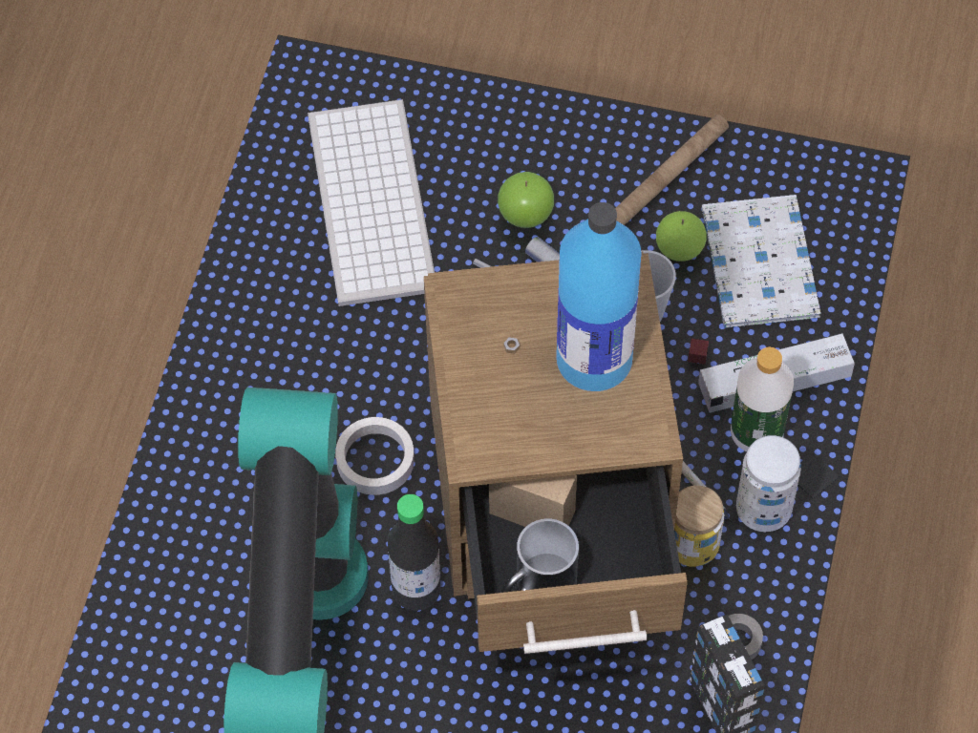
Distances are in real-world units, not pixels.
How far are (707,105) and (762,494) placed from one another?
1564 mm

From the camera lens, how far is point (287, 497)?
9.135 ft

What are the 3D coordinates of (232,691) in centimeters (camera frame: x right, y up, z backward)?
(-25.9, -32.9, -270.8)

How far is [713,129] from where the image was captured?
11.753 ft

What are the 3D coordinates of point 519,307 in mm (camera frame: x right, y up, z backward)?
(35, 69, -3122)

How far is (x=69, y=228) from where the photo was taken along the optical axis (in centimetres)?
455.3

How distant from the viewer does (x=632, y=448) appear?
3.032 meters

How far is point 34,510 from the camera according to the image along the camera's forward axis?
4.296 m

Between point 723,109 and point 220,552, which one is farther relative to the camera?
point 723,109

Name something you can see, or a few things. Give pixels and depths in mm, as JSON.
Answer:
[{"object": "bottle", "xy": [597, 301], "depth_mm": 2889}]

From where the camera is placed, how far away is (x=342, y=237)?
351.3 centimetres

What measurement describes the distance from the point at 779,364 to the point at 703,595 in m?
0.302

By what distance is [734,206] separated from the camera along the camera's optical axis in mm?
3540

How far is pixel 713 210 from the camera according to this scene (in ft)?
11.604

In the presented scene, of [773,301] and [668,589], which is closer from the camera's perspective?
[668,589]

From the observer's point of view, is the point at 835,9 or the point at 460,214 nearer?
the point at 460,214

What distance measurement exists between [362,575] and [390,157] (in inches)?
24.38

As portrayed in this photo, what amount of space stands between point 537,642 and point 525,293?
41.7cm
